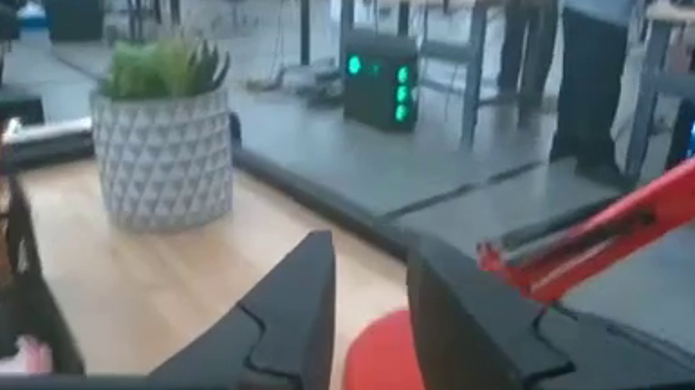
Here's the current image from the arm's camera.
Depth comparison between the point at 540,40 and the point at 336,385: which is farther?
point at 540,40
I want to know how far the point at 616,246 is from the camera. Use metres. Number only.
0.29
Find out if the point at 533,42 is farther than 4.7 m from the camera
Reply YES or NO.
NO
The point at 426,98 is how far from the camera in metres? Number only.
4.09
Guess how far the point at 179,73 is from the lens. Use metres. Number only.
0.51
For the log: distance between the point at 668,127 and the point at 179,73 in metres? Number only.
3.09
